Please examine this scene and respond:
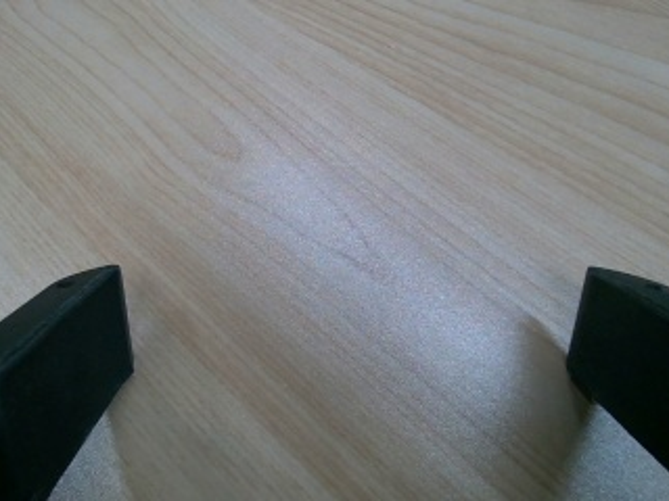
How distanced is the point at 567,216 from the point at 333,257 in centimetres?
5.9

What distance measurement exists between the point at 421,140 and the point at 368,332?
56mm

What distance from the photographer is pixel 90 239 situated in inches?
4.19

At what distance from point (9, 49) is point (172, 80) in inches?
2.16

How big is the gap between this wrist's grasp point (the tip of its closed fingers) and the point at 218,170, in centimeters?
4.3

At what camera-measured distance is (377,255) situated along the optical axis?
0.108 metres

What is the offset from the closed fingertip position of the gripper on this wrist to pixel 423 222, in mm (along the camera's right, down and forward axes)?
(20, -13, 0)

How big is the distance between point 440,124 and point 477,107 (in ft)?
0.043

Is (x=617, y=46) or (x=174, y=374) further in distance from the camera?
(x=617, y=46)

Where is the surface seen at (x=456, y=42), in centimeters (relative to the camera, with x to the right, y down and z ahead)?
(3.8, -6.5, 14.3)

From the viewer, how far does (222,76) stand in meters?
0.132

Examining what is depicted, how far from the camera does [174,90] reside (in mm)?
129

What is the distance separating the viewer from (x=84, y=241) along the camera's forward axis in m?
0.106

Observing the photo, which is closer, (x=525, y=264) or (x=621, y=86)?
(x=525, y=264)

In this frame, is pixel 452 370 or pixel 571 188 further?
pixel 571 188

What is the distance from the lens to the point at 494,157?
0.123 meters

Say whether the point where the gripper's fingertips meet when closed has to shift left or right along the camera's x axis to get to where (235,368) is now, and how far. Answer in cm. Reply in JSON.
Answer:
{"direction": "left", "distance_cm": 2.3}

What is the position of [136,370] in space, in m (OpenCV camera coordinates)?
(-0.042, 0.025, 0.093)

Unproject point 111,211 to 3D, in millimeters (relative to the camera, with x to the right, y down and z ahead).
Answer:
(-56, -10, 110)

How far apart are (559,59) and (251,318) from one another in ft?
0.396

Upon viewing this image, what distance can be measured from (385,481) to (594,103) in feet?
0.385

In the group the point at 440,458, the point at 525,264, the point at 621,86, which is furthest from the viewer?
the point at 621,86

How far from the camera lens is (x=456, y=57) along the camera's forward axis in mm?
140

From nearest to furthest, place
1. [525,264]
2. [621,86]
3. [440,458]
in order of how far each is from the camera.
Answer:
[440,458] < [525,264] < [621,86]

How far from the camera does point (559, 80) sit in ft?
0.450

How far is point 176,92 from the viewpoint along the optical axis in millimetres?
129

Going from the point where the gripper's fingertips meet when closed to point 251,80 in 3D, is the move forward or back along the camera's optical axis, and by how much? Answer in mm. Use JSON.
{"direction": "forward", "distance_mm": 20}
